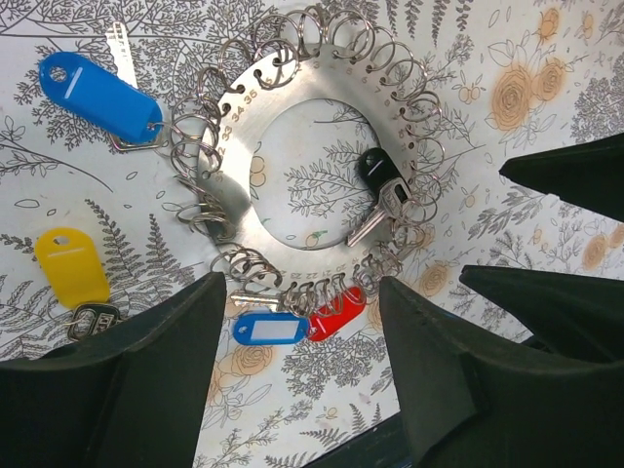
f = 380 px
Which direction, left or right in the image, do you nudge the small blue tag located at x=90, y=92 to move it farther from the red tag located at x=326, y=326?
Left
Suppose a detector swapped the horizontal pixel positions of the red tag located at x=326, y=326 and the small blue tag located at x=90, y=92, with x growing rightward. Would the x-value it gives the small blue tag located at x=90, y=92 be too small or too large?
Too large
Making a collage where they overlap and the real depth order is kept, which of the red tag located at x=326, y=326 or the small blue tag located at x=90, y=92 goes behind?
The red tag
